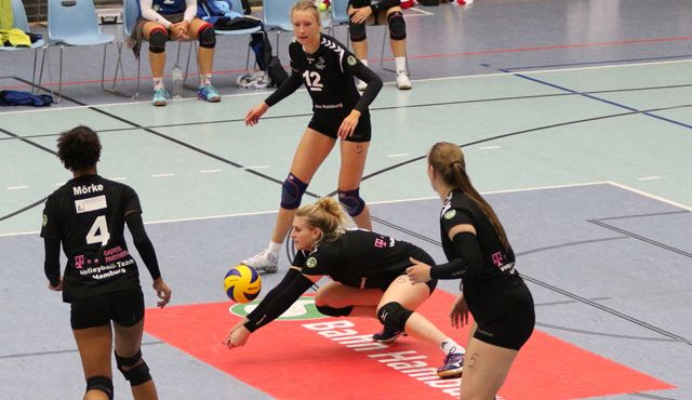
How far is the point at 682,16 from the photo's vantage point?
30.9m

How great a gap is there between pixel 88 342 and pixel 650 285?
17.6 feet

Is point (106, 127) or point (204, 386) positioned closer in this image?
point (204, 386)

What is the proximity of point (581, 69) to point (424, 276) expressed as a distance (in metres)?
16.2

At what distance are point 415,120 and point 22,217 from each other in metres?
6.02

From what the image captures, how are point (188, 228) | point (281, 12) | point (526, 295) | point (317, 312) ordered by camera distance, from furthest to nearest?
point (281, 12)
point (188, 228)
point (317, 312)
point (526, 295)

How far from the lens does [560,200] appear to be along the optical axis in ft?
56.9

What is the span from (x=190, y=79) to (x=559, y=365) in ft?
44.6

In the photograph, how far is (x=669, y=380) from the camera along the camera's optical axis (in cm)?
1156

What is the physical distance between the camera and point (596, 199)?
1735 centimetres

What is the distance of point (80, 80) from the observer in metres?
24.8

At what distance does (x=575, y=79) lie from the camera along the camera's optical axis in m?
24.6

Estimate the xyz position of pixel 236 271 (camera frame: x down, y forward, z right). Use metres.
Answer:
(0.44, 13.35, -0.67)

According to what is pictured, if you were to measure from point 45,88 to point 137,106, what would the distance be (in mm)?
1547

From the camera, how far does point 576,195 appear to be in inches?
692

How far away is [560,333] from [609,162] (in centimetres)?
661

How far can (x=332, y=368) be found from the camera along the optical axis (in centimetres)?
1195

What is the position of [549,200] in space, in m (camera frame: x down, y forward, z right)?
(0.00, 17.36, 1.63)

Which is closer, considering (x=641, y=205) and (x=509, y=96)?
(x=641, y=205)

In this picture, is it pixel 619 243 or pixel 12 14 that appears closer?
pixel 619 243

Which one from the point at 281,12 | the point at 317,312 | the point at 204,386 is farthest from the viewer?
the point at 281,12

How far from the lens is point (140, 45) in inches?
914

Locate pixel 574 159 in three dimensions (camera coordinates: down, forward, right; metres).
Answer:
(-0.36, 19.42, 2.05)
